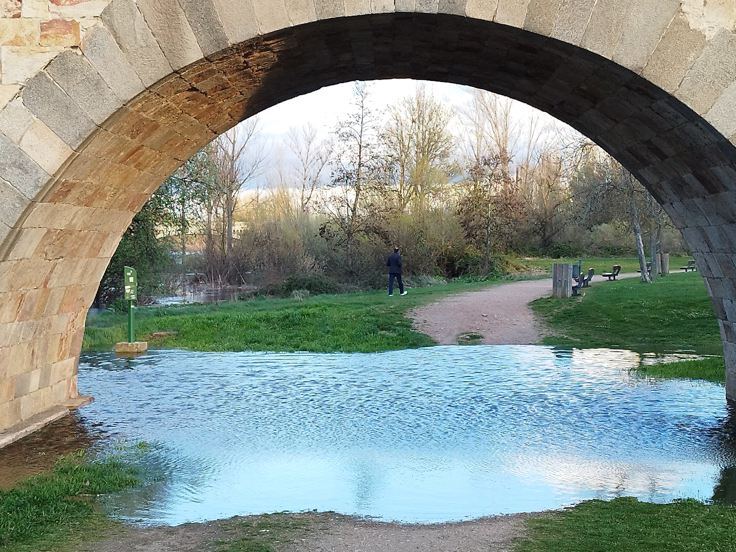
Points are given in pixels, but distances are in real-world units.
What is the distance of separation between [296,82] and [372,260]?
20.6m

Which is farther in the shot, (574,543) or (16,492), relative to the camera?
(16,492)

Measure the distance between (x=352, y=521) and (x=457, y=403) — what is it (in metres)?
4.33

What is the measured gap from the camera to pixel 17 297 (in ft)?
25.9

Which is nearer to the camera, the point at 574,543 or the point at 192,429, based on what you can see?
the point at 574,543

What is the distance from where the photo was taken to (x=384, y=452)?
781 centimetres

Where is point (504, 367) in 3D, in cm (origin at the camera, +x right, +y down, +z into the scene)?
(189, 127, 1283)

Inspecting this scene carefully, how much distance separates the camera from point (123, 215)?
9.56 meters

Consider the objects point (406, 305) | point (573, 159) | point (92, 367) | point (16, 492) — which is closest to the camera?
point (16, 492)

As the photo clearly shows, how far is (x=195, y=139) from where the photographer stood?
29.8 feet

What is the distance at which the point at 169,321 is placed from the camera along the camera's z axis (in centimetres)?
1782

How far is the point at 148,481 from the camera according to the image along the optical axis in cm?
685

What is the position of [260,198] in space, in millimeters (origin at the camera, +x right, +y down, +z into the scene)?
(-4905, -3531, 42306)

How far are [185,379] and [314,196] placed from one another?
26732 millimetres

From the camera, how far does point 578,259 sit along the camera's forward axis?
3898 cm

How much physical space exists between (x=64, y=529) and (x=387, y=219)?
25.4 m

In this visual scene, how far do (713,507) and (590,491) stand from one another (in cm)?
85

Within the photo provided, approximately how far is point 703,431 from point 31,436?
19.8 feet

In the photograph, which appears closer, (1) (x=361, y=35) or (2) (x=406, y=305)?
(1) (x=361, y=35)

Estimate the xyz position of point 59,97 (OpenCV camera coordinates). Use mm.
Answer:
(-2262, -1310, 6763)

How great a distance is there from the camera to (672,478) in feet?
22.4

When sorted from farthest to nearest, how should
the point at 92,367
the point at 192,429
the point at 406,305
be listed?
1. the point at 406,305
2. the point at 92,367
3. the point at 192,429

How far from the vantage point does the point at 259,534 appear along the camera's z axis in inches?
219
